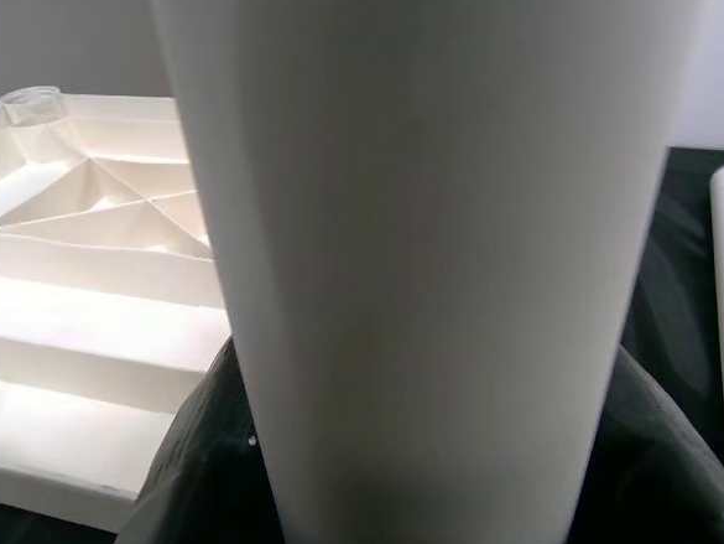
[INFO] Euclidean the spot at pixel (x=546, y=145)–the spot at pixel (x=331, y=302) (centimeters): 2.7
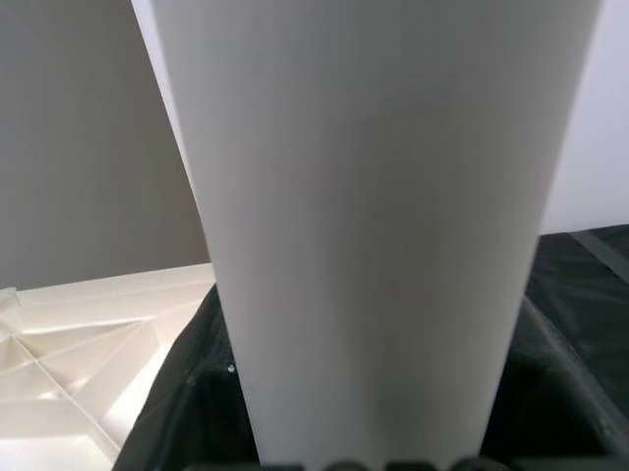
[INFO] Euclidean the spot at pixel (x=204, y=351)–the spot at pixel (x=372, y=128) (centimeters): 4.3
